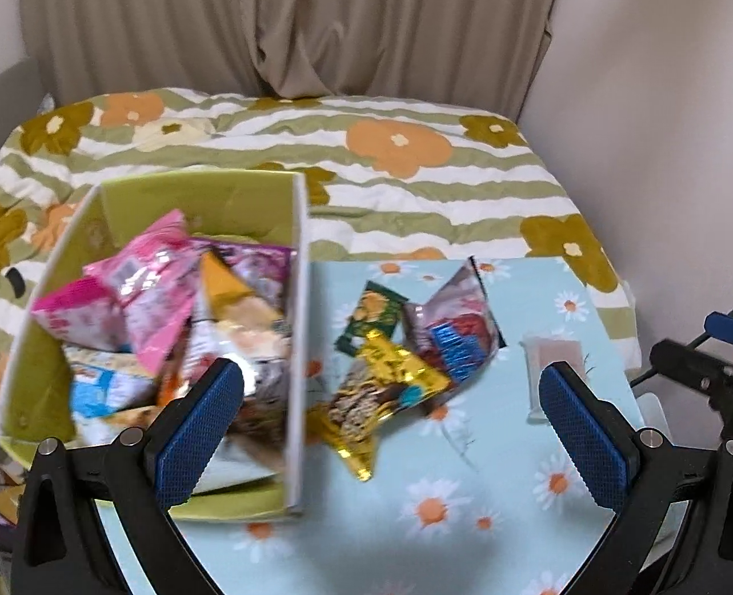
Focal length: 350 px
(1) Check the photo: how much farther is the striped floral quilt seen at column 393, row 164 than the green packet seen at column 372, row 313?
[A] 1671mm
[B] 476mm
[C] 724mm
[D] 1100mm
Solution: [B]
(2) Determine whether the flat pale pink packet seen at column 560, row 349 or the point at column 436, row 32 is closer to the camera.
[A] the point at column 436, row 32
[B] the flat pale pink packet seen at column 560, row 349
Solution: [B]
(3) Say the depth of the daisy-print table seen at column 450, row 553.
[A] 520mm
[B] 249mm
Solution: [B]
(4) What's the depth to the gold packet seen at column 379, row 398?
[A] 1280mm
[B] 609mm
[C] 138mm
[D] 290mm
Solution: [D]
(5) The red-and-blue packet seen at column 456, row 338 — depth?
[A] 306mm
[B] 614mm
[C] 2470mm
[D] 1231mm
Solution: [A]
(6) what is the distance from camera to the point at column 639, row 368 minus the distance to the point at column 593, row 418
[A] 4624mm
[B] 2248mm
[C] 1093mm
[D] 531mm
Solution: [D]
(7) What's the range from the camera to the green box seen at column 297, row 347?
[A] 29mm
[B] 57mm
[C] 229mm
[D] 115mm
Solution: [C]
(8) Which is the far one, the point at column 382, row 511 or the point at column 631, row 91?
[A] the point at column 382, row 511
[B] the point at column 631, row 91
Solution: [B]
